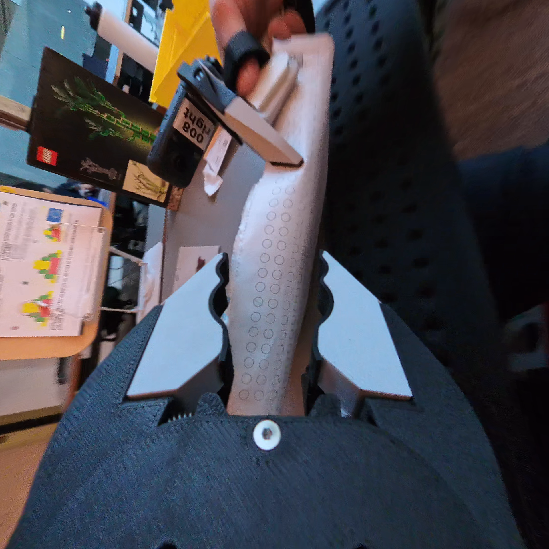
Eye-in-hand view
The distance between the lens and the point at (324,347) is 74 millimetres.
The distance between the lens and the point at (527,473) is 120 millimetres.
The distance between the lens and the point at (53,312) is 459 millimetres.
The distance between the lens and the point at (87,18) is 4012 millimetres.
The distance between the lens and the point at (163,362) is 70 millimetres.
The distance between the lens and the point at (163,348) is 74 millimetres.
